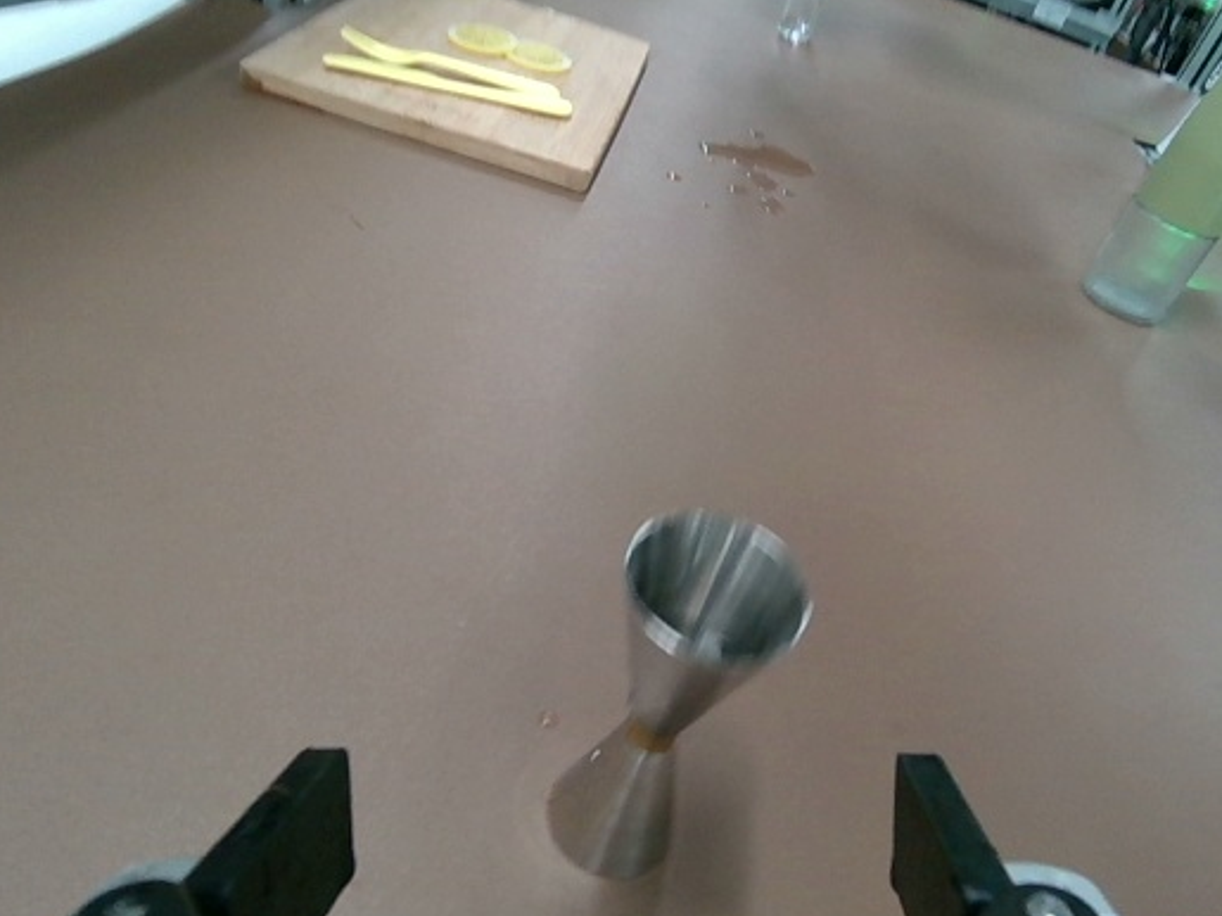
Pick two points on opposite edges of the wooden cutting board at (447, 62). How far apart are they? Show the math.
Actual span ≈ 24.0 cm
Edges: (311, 19), (620, 118)
Span in pixels = √((620 - 311)² + (118 - 19)²) = 324 px
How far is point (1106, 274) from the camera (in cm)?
74.6
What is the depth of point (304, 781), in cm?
13.5
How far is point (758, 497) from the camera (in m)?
0.44
